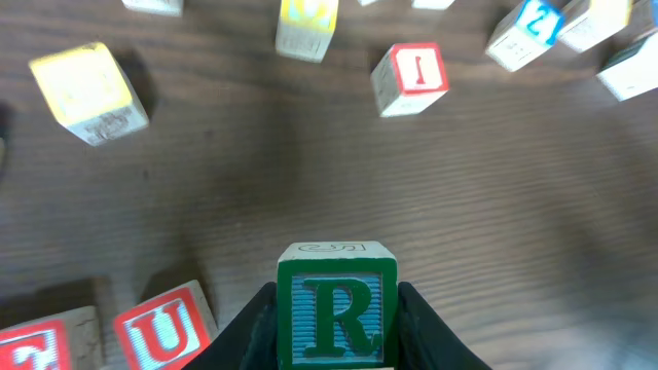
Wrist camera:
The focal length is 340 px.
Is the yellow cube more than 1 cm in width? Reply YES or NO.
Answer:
YES
